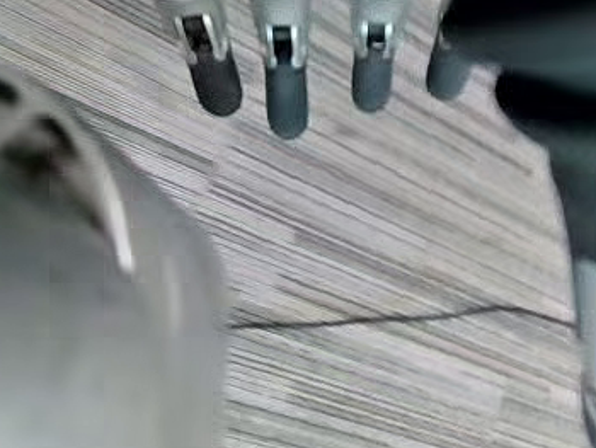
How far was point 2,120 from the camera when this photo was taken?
0.16 m

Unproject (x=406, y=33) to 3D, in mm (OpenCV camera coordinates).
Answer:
(141, -250, 662)

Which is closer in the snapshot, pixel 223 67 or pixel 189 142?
pixel 223 67

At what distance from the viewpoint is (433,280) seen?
2.129 feet

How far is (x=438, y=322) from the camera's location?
649mm

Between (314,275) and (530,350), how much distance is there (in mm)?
342

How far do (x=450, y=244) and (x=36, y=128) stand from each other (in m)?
0.58

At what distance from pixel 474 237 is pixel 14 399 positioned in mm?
637

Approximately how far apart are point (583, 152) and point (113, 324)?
12.5cm

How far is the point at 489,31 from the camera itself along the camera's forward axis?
0.08 metres

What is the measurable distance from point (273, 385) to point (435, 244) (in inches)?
10.49

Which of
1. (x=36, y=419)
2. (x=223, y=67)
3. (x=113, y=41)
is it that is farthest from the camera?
(x=113, y=41)

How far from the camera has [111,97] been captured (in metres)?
0.52

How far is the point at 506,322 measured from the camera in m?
0.69

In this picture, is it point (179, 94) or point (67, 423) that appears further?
point (179, 94)

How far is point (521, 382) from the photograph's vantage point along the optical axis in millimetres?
690

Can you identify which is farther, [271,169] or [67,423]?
[271,169]

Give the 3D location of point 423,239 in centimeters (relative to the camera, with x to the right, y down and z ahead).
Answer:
(16.0, 1.8, 64.7)

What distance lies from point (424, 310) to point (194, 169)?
1.079ft

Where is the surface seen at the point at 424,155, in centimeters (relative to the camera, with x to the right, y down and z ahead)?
(16.5, -8.9, 65.6)

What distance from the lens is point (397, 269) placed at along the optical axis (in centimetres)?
63.1

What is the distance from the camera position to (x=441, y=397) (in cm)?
64.4

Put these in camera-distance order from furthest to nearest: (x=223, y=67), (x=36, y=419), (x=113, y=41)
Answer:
1. (x=113, y=41)
2. (x=223, y=67)
3. (x=36, y=419)
